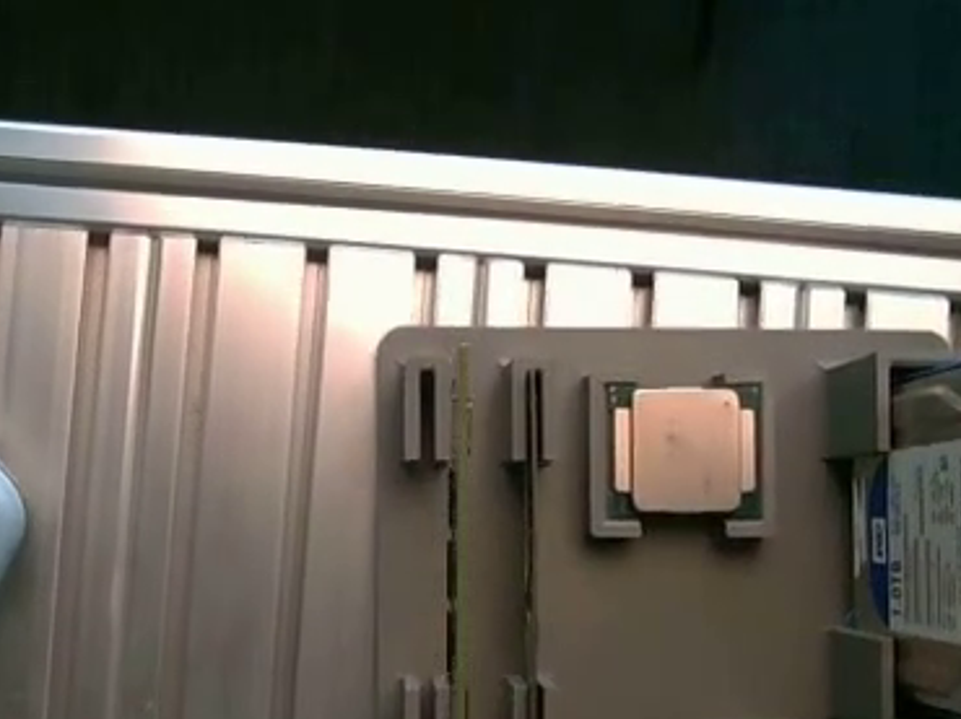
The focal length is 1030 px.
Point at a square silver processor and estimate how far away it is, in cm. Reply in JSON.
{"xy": [689, 442], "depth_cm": 35.1}
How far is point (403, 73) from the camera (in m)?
1.25
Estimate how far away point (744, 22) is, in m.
1.27
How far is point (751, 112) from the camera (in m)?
1.26
